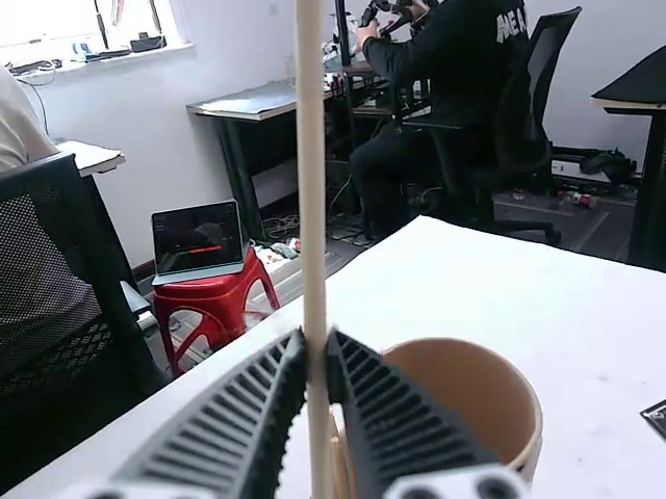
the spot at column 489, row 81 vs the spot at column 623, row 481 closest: spot at column 623, row 481
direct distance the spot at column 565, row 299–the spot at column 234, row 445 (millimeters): 492
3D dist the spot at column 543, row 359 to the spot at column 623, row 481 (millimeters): 123
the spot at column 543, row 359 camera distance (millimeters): 437
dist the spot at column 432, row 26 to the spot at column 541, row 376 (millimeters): 1173
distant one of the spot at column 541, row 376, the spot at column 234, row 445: spot at column 541, row 376
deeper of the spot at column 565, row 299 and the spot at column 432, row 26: spot at column 432, row 26
